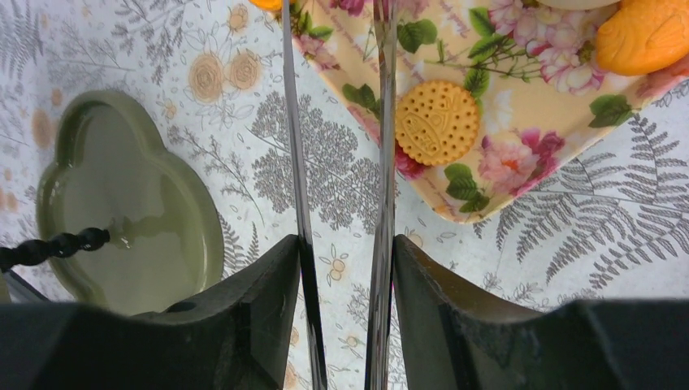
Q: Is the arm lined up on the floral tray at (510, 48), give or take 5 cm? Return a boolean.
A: False
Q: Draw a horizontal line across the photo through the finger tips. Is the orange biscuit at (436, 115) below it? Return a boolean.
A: False.
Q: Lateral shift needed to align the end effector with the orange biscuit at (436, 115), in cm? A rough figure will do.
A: 5 cm right.
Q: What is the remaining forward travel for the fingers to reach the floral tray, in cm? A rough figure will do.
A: Approximately 10 cm.
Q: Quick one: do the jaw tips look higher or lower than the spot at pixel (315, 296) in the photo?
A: Higher.
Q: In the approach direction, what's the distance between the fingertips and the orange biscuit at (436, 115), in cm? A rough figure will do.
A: Approximately 8 cm.
